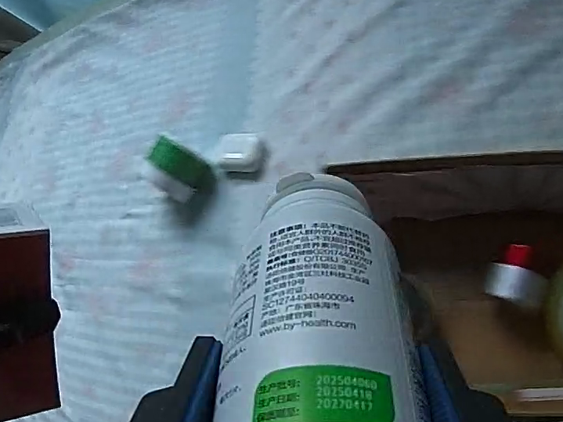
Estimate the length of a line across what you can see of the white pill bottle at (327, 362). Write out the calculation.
True size ≈ 4.5 cm
Edge pixels: (223, 348), (421, 375)
Size in pixels = √((421 - 223)² + (375 - 348)²) = 200 px
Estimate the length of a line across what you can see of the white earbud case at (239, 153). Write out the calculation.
True size ≈ 5.3 cm
Edge pixels: (214, 153), (265, 153)
Size in pixels = 265 - 214 = 51 px
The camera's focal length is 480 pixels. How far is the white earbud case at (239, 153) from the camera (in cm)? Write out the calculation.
Distance from the camera = focal length · true size / size in pixels = 480 · 5.3 / 51 = 49.9 cm
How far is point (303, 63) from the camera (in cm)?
51.0
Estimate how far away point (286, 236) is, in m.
0.127
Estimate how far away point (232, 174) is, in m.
0.479
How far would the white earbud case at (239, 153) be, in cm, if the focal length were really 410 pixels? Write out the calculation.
Distance from the camera = focal length · true size / size in pixels = 410 · 5.3 / 51 = 42.6 cm
